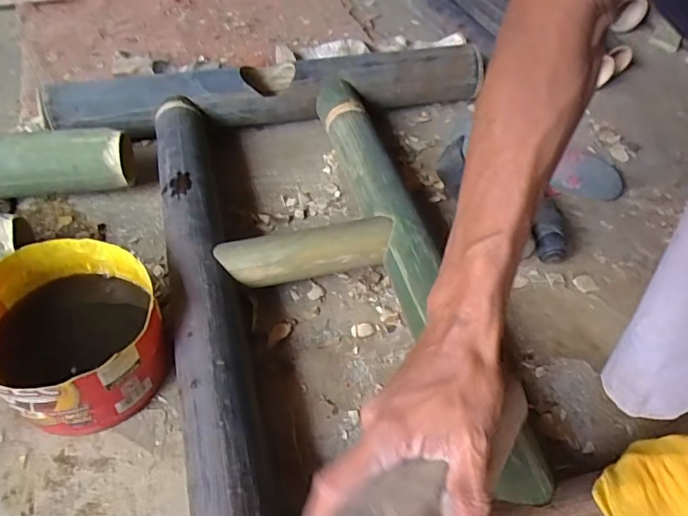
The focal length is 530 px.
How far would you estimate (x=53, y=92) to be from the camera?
67.2 centimetres

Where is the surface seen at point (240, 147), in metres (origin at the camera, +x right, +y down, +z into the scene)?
(-0.142, -0.153, 0.735)

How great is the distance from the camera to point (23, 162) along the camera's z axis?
0.597 m

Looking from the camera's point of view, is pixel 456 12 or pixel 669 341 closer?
pixel 669 341

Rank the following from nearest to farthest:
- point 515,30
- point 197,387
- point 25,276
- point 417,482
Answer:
1. point 417,482
2. point 515,30
3. point 197,387
4. point 25,276

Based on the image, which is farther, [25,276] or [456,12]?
[456,12]

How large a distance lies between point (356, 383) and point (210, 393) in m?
0.149

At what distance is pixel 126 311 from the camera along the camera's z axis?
556 millimetres

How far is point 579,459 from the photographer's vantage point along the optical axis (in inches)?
19.03

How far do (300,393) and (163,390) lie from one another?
129 millimetres

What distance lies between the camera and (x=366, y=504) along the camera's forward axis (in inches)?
10.55

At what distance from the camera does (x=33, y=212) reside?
2.137ft

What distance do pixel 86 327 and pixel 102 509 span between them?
0.184 metres

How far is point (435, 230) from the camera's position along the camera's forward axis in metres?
0.677

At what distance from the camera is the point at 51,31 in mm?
933

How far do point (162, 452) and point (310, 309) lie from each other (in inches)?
7.83

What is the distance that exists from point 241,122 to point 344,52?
198mm

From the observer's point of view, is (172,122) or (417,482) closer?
(417,482)

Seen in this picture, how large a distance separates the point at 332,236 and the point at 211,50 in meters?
0.520

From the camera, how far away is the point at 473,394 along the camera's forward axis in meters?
0.286

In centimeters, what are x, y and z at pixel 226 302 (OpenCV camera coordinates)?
(-11.0, 4.1, 49.7)

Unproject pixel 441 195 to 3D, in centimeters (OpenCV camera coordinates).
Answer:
(12.6, -8.1, 68.9)

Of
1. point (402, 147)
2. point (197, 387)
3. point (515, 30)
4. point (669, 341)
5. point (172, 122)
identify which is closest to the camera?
point (669, 341)
